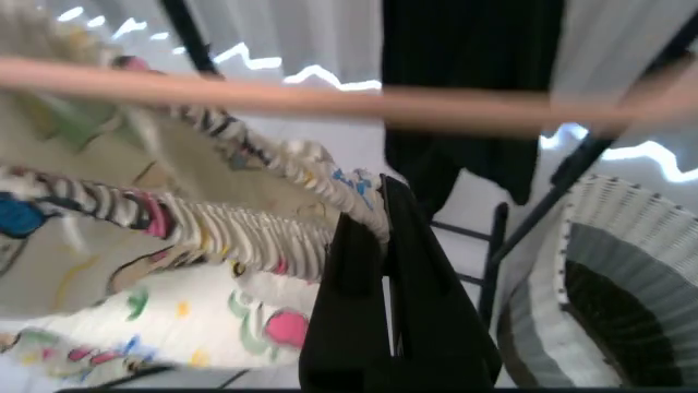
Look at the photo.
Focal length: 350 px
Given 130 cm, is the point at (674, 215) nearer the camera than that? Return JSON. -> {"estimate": true}
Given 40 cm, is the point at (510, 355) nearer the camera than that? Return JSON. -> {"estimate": false}
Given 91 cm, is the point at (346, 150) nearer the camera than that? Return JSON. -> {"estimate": false}
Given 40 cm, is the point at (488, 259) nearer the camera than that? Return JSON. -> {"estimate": false}
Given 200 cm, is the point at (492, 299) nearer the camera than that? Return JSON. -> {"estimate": true}
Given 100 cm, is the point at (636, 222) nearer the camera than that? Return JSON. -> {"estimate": true}
